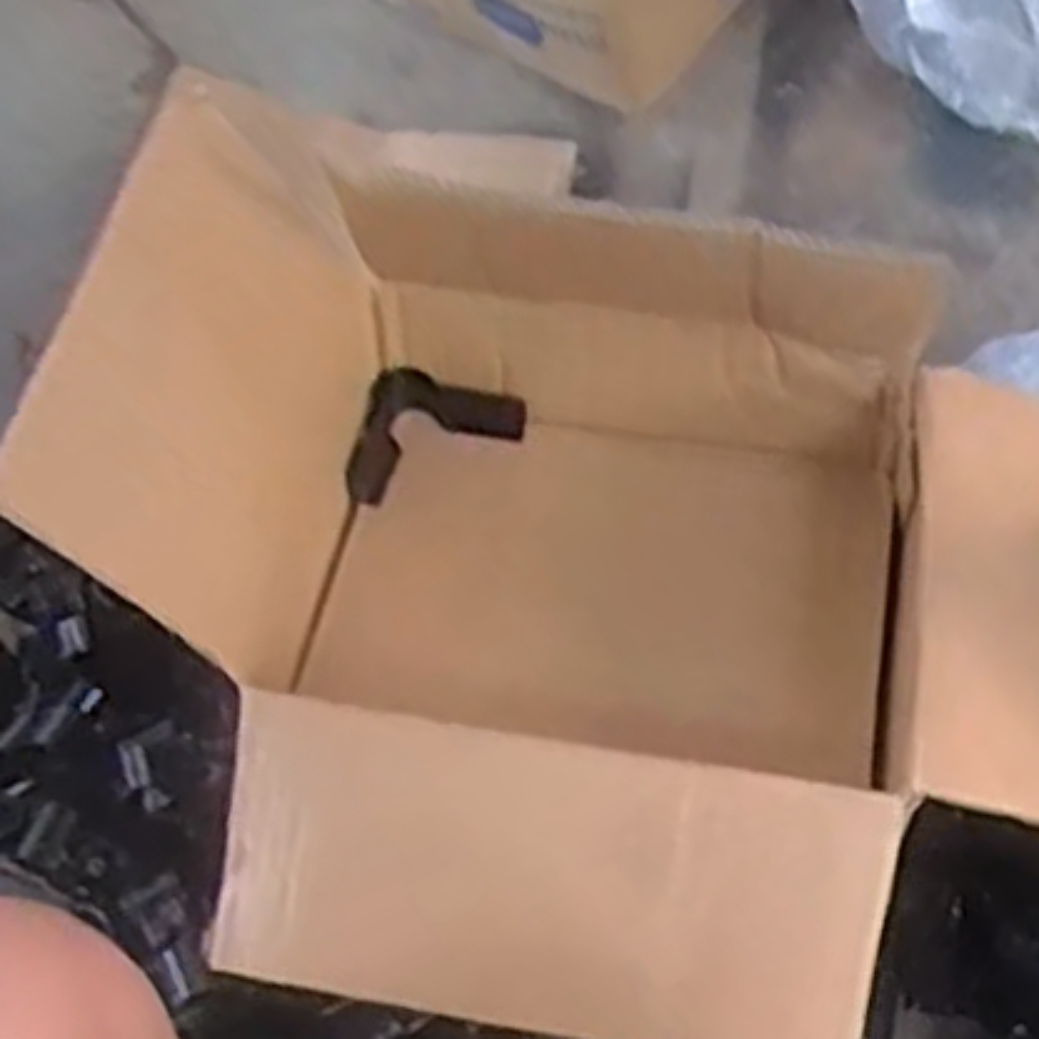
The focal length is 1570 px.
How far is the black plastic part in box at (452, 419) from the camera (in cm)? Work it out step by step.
Edge pixels: (345, 482), (524, 401)
True size ≈ 11.2 cm
Size in pixels = √((524 - 345)² + (482 - 401)²) = 196 px
Distance from the camera = focal length × true size / size in pixels = 1570 × 11.2 / 196 = 89.7 cm
